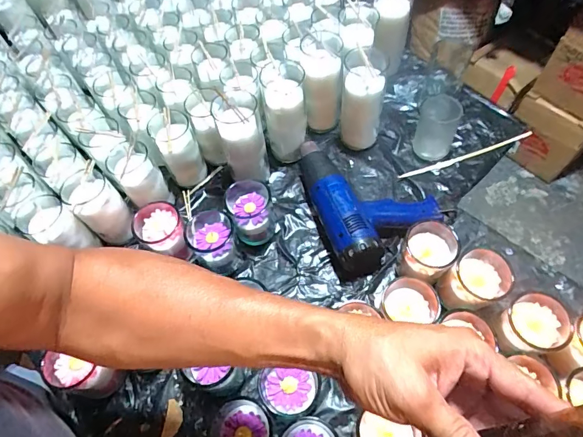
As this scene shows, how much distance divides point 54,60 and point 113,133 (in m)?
0.261

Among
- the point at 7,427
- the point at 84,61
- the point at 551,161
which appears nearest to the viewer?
the point at 7,427

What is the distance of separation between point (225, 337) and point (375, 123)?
51.7cm

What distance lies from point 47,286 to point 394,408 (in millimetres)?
248

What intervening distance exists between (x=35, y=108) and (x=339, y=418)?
0.695 m

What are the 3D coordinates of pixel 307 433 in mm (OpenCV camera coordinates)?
(18, 244, 447)

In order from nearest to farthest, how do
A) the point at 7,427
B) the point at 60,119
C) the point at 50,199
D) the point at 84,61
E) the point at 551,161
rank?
the point at 7,427 → the point at 50,199 → the point at 60,119 → the point at 84,61 → the point at 551,161

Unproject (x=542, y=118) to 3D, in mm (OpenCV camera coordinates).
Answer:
(887, -352, 1388)

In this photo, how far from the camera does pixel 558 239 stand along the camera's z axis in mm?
1372

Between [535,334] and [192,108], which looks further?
[192,108]

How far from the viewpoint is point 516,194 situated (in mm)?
1505

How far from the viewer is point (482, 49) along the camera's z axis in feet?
5.121

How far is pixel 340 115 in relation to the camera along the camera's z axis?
2.377 feet

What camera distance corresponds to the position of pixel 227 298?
30.3cm

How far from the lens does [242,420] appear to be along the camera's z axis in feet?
1.507

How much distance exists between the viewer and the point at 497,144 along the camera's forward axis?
0.721 m

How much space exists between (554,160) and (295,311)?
4.689ft

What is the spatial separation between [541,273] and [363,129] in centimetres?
36.2

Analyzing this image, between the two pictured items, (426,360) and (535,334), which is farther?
(535,334)

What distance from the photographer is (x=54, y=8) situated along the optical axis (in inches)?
32.91

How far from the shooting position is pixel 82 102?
2.240ft

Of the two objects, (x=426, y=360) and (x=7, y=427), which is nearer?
(x=426, y=360)

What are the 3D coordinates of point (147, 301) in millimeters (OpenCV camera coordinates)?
(-109, 63, 299)
